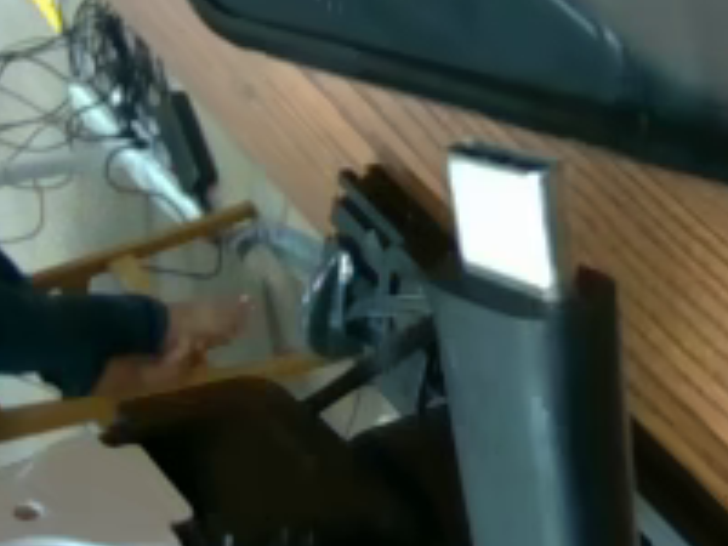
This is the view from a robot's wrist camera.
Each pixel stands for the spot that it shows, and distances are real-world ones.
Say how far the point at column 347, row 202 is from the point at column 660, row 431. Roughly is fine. Straight line: 17 centimetres.
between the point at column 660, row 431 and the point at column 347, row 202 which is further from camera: Looks like the point at column 347, row 202.
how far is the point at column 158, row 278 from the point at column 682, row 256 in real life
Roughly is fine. approx 223 centimetres
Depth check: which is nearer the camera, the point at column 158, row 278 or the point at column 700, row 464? The point at column 700, row 464 is the nearer one.
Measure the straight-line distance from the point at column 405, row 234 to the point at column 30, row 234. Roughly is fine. 295 centimetres or so.
